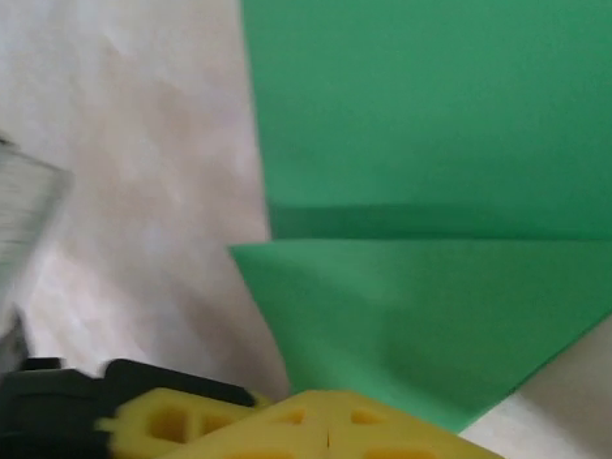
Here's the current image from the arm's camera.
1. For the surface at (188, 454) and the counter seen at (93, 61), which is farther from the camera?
the counter seen at (93, 61)
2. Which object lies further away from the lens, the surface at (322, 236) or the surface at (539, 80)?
the surface at (322, 236)
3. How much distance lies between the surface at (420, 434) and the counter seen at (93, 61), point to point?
approximately 17.3 centimetres
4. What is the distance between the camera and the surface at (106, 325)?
approximately 20.9 centimetres
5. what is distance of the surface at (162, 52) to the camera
approximately 16.0 centimetres
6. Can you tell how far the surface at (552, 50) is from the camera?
approximately 8.6 centimetres
